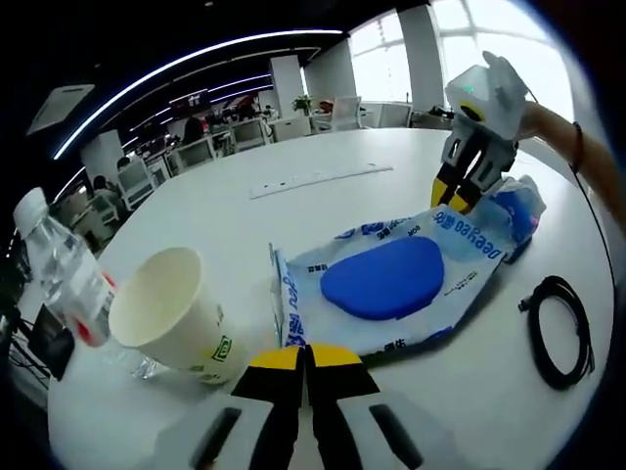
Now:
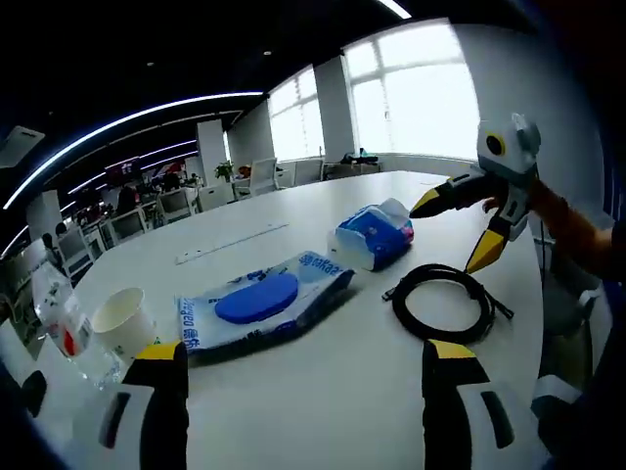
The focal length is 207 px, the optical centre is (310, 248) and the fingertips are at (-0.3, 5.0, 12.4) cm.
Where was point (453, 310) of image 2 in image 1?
[565, 345]
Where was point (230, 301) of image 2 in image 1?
[346, 273]
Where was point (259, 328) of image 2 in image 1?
[402, 336]
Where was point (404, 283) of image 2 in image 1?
[537, 295]
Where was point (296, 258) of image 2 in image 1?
[430, 214]
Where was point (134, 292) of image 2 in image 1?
[188, 260]
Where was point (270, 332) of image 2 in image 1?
[417, 343]
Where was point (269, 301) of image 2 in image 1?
[410, 284]
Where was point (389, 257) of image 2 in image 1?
[521, 248]
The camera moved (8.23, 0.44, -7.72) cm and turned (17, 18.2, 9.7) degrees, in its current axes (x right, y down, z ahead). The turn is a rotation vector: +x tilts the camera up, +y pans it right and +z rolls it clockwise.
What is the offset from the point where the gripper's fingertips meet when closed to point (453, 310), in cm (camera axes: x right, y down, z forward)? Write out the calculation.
Match in image 1: (565, 345)
Lens distortion: too large to triangulate
Estimated depth ≈ 19.3 cm
Right of the camera ≈ 17.0 cm
Down from the camera ≈ 7.3 cm
Offset = (right, down, depth) - fingertips = (17.0, 7.3, 19.3) - (-0.3, 5.0, 12.4) = (17.3, 2.3, 6.9) cm
Between the fingers? no
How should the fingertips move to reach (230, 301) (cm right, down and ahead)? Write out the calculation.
Match in image 1: (346, 273)
Lens distortion: too large to triangulate
Estimated depth ≈ 23.5 cm
Right of the camera ≈ -9.8 cm
Down from the camera ≈ 6.4 cm
Offset = (right, down, depth) - fingertips = (-9.8, 6.4, 23.5) - (-0.3, 5.0, 12.4) = (-9.5, 1.4, 11.1) cm
Between the fingers? no
